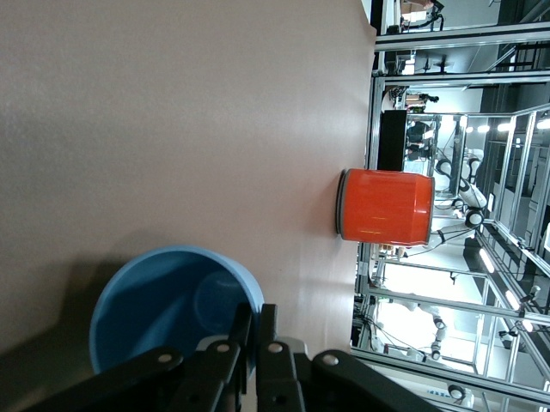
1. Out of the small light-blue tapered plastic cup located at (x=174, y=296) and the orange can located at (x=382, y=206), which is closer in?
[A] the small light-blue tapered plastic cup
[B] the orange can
[A] the small light-blue tapered plastic cup
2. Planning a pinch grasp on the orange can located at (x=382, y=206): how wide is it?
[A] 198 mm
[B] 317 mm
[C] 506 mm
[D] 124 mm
[A] 198 mm
